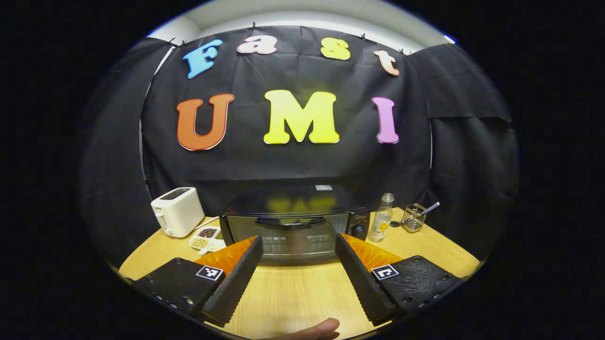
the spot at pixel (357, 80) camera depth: 63.8 cm
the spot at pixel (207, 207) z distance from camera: 59.9 cm
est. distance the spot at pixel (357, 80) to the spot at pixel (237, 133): 69.2 cm
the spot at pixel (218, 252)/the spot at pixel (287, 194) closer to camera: the spot at pixel (218, 252)
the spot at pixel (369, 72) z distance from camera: 62.6 cm
